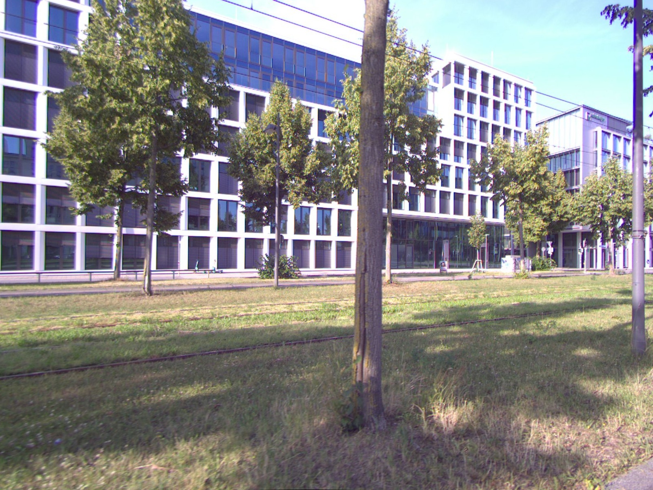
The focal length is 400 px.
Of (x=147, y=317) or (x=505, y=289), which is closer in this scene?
(x=147, y=317)

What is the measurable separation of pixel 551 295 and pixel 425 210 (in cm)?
3935

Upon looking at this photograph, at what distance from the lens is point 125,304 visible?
33.9 feet

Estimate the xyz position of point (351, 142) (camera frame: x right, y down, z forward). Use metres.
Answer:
(0.19, -0.76, 3.11)

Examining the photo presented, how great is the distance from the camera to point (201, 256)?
3659cm

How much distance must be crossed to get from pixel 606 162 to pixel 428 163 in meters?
17.4

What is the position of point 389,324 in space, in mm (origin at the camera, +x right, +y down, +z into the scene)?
(1194, 1448, 7721)

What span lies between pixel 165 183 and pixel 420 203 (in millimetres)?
35691

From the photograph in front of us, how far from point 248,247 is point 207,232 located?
4.39 metres

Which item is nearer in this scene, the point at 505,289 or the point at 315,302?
the point at 315,302

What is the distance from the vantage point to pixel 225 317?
833cm

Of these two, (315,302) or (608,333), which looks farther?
(315,302)

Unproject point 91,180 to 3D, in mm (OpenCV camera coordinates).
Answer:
(-11828, -3134, 19757)

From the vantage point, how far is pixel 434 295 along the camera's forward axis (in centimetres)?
1308

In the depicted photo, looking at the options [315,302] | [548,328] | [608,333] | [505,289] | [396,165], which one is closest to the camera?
[608,333]

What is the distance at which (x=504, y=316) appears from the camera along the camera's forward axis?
8985mm

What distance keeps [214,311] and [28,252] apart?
93.9 feet

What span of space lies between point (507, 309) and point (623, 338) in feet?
11.4

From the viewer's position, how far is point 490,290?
14.8m

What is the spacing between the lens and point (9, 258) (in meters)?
28.9

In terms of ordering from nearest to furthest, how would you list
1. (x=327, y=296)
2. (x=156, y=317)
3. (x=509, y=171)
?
(x=156, y=317) < (x=327, y=296) < (x=509, y=171)

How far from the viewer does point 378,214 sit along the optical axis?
3131mm

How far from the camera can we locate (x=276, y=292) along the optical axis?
1320 centimetres
